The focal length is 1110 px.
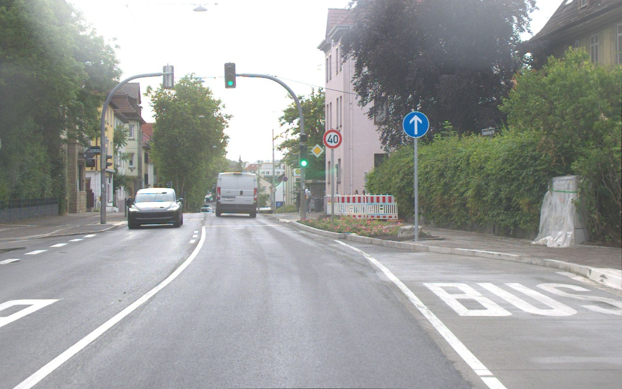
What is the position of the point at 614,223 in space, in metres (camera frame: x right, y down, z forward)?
(6.30, 0.68, 22.93)

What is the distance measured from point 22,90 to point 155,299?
108 ft

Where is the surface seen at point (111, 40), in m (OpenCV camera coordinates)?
(-10.30, -7.81, 58.03)

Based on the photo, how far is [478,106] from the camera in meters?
42.9

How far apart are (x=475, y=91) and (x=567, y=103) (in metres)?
18.4

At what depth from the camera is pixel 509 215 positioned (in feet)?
89.5

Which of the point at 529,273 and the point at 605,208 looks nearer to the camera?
the point at 529,273

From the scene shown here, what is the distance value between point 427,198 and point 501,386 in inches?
1151

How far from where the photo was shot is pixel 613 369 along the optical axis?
29.4ft

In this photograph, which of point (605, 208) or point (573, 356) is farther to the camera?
point (605, 208)

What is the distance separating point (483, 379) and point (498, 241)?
1772 centimetres

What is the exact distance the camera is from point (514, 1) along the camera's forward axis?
139 feet

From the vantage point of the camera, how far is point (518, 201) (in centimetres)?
2740

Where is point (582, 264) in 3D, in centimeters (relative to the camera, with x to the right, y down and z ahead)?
(462, 123, 1872)

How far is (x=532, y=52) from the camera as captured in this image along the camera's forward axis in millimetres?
48638

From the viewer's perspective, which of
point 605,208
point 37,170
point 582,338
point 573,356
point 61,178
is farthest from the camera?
point 61,178

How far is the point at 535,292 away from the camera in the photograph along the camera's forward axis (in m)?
15.1

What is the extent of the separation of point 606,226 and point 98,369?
1625 cm

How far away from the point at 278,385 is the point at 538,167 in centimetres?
1784

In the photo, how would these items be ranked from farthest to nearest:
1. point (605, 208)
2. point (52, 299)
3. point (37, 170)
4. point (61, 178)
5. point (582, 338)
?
point (61, 178) > point (37, 170) > point (605, 208) > point (52, 299) > point (582, 338)

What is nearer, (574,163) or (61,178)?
(574,163)

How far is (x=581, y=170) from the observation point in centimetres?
2421

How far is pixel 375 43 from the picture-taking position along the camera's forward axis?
45.6m
